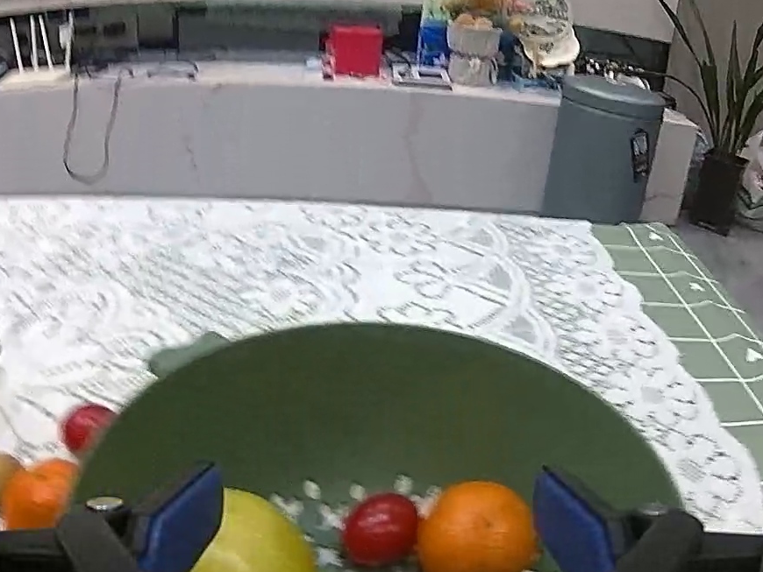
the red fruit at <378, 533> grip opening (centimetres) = 2.9
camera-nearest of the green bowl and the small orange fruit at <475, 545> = small orange fruit
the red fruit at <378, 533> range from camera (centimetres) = 25.0
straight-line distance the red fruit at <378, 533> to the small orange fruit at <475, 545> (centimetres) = 4.0
